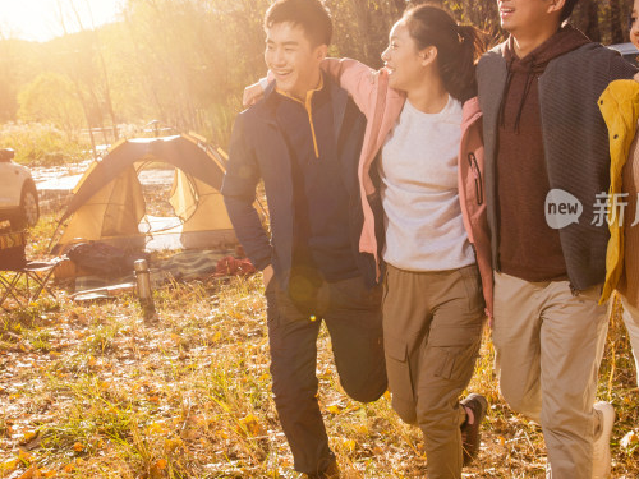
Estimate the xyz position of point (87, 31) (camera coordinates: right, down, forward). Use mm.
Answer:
(-6524, -5860, 19154)

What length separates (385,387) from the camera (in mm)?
3351

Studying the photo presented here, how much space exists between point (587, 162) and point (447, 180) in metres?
0.53

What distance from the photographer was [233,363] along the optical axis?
5.35 meters

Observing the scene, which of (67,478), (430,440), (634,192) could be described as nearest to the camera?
(634,192)

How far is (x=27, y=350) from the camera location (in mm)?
6224

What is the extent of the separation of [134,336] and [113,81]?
102 feet

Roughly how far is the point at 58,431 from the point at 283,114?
8.78ft

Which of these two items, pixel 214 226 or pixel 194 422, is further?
pixel 214 226

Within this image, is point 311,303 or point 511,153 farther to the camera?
point 311,303

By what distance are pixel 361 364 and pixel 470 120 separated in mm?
1251

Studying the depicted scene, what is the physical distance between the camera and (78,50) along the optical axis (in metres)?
23.2

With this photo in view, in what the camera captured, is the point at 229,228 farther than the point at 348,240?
Yes

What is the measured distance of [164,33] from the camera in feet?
75.0

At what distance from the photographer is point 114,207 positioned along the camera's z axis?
402 inches

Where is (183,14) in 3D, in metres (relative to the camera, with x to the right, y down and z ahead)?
(-4.51, -7.45, 22.53)

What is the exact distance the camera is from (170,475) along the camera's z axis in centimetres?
355

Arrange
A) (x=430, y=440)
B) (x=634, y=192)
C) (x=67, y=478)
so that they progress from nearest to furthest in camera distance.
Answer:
(x=634, y=192) → (x=430, y=440) → (x=67, y=478)

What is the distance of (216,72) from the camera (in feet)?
76.5

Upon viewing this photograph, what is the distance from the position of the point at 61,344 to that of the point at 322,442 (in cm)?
393

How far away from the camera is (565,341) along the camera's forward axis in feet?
8.35

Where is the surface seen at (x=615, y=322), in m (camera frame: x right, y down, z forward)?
(2.02, 0.56, 4.75)

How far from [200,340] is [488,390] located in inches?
113
